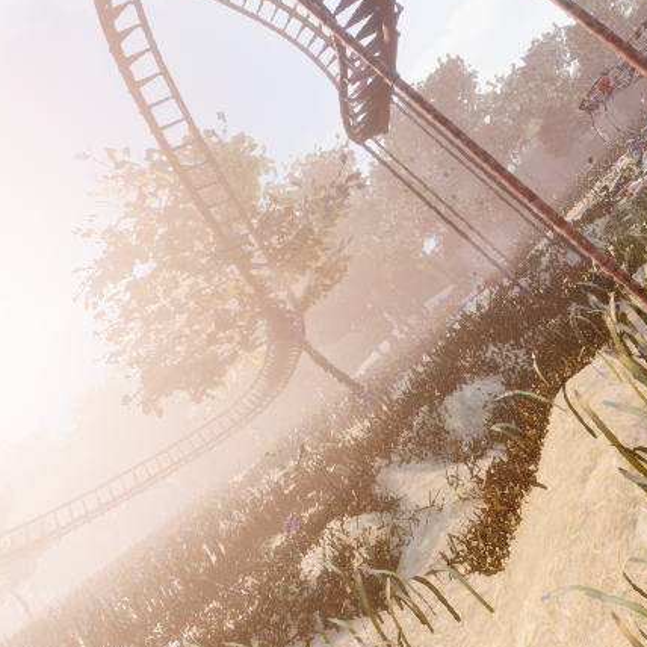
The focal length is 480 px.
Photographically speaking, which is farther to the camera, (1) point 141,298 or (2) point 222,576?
(1) point 141,298

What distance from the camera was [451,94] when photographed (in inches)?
2647

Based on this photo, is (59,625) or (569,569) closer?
(569,569)

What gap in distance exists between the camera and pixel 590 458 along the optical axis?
5302mm

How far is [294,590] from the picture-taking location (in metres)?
9.96

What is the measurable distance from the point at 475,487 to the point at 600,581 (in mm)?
5853

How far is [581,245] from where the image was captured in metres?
6.05

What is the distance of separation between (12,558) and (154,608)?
26.3 metres

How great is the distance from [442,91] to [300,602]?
7125cm

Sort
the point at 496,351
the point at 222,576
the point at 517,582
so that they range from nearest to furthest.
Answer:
1. the point at 517,582
2. the point at 496,351
3. the point at 222,576

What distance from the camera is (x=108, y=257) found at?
83.3ft

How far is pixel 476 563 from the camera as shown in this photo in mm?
6863

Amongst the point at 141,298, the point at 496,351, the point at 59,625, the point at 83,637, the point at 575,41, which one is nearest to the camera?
the point at 496,351

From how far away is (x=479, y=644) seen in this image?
583cm

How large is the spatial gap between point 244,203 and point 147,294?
6.51 m

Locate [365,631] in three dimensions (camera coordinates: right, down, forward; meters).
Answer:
(0.70, 4.68, 8.00)

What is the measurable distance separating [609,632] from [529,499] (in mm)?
4069

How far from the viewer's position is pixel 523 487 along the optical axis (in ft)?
26.5

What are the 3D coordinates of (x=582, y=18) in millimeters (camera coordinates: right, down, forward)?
(3315, -3899, 5489)

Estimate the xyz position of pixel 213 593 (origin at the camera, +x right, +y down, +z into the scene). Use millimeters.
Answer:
(-3070, 7731, 15497)

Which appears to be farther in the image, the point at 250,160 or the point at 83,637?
the point at 250,160

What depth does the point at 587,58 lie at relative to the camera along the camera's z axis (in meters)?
65.4

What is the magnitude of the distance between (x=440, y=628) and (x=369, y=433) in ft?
33.6
